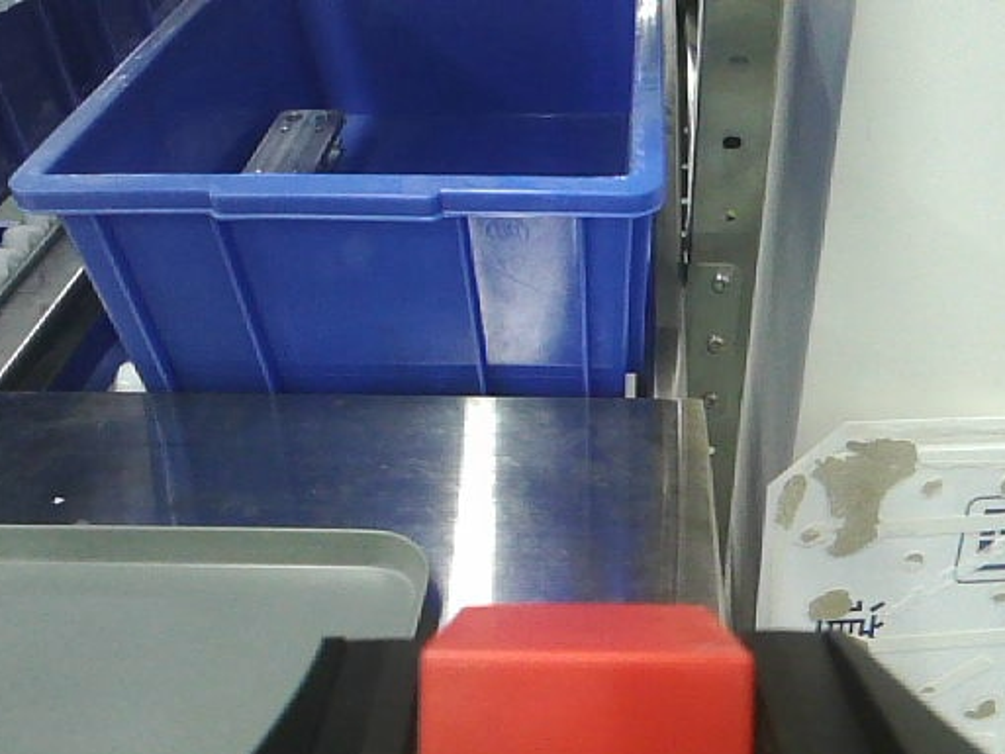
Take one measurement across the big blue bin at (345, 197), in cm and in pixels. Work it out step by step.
Real size ≈ 33.8 cm
Opposite edges: (18, 197), (661, 197)
Apparent size = 661 - 18 = 643 px
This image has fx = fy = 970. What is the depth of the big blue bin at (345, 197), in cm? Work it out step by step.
Distance from the camera = focal length × real size / apparent size = 970 × 33.8 / 643 = 51.0 cm
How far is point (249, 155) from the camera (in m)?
0.790
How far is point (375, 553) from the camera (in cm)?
46.2
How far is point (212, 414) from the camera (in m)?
0.575
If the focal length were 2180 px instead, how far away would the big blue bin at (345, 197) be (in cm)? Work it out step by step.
Distance from the camera = focal length × real size / apparent size = 2180 × 33.8 / 643 = 114.6 cm
